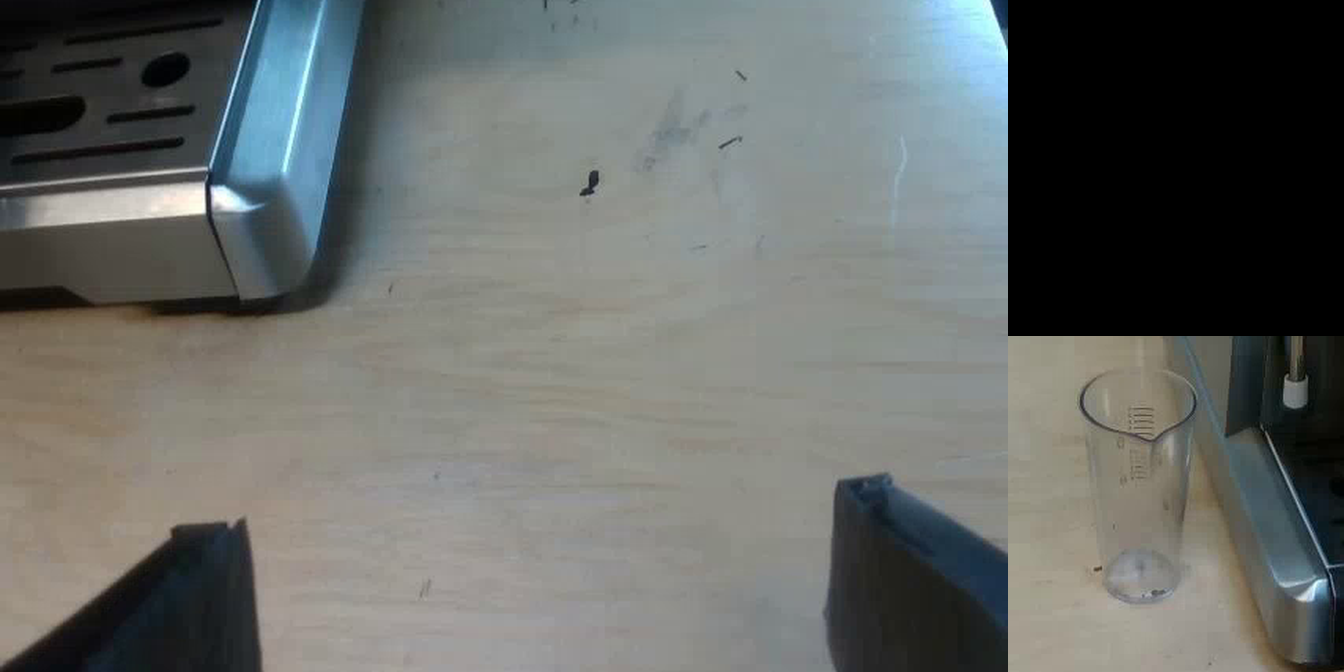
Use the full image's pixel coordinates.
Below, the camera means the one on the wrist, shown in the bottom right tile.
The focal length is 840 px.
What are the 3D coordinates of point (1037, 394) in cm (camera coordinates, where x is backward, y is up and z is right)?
(-57.6, 7.3, -9.3)

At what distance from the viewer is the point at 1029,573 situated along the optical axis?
1.479 feet

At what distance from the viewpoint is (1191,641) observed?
41.7cm

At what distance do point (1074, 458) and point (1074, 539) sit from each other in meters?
0.07

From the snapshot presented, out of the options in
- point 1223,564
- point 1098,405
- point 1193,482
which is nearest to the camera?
point 1098,405

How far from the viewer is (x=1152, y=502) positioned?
15.17 inches

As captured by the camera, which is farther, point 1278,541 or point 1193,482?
point 1193,482

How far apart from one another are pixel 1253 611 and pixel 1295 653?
4.9 cm

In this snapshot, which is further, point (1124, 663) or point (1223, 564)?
point (1223, 564)

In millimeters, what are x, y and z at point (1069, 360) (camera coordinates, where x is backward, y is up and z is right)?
(-610, 101, -75)

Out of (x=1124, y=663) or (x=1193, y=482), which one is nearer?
(x=1124, y=663)

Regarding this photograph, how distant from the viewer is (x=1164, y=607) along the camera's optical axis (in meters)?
0.43

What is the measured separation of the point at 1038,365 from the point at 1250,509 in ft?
0.81

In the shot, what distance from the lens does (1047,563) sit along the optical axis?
45.7cm

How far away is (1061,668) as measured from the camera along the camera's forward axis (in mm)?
402

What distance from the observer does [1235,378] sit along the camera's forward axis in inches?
17.42

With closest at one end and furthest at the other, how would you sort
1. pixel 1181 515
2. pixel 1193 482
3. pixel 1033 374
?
pixel 1181 515 < pixel 1193 482 < pixel 1033 374

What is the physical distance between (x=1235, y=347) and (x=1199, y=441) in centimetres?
9.0

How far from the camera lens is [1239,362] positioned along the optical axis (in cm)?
43.8

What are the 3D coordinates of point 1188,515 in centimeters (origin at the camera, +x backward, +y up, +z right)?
(-48.7, -0.6, 0.7)

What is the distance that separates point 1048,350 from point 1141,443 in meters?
0.28

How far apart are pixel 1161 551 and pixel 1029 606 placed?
77 mm

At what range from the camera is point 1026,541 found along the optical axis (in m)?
0.47
